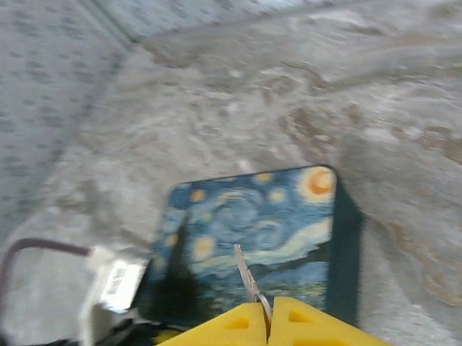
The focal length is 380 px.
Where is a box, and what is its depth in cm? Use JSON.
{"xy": [294, 221], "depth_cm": 27.0}
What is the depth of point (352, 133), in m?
0.394
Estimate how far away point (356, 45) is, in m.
0.456
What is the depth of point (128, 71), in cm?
73.8
